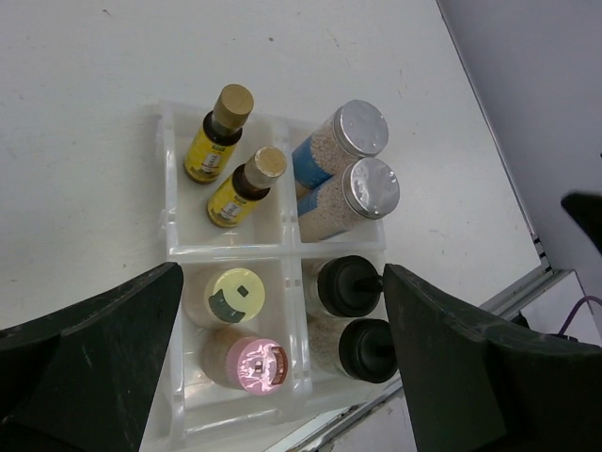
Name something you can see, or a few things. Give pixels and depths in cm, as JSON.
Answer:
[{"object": "tray", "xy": [170, 169], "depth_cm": 33.8}]

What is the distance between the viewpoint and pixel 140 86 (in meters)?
0.422

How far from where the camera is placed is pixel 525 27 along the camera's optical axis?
0.642 metres

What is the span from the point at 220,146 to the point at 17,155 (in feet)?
0.668

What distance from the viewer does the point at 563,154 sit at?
65.9 cm

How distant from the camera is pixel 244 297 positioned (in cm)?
31.6

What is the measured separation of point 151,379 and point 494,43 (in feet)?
2.668

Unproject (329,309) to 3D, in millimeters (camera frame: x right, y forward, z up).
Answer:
(35, 362, -78)

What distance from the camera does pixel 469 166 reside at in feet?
2.117

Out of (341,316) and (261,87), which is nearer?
(341,316)

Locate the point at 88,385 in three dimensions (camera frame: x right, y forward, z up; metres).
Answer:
(-0.048, 0.085, -0.036)

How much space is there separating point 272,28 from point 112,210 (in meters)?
0.335

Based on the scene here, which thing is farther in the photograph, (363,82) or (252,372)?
(363,82)

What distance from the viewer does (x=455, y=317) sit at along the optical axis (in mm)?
88

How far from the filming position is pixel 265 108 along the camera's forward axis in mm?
487

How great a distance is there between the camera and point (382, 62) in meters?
0.600

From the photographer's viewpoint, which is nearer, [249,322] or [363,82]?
[249,322]

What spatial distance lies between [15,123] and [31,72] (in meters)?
0.058
